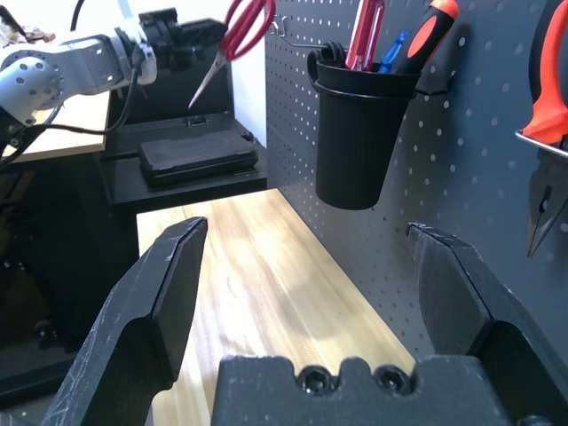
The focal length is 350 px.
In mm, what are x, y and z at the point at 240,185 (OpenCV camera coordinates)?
(-113, -80, 1078)

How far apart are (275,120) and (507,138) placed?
0.51 meters

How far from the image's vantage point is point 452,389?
0.06 meters

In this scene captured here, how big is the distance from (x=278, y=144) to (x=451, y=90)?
18.08 inches

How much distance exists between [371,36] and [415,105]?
79 millimetres

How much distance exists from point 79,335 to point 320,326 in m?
0.97

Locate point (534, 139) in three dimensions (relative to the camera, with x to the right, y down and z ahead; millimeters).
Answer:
(153, -42, 207)

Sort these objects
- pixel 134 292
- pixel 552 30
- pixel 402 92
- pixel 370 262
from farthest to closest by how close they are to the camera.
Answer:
pixel 370 262, pixel 402 92, pixel 552 30, pixel 134 292

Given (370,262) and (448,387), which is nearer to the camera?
(448,387)

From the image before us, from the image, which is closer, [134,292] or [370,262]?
[134,292]

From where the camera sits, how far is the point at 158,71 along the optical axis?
37.2 cm

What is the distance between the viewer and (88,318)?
1088 mm

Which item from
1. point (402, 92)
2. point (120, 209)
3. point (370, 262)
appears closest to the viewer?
point (402, 92)

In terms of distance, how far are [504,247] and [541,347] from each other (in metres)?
0.24

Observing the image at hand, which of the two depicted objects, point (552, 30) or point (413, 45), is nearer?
point (552, 30)

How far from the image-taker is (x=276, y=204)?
0.73 metres

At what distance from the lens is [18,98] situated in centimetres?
29.9

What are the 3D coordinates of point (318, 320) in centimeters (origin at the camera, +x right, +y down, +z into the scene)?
(5.5, 14.7, 47.1)

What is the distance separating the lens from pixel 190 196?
102.7cm

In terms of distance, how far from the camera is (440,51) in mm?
298

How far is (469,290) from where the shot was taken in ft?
0.28

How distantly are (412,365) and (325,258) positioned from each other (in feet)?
0.70

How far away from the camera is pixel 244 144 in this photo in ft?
3.85
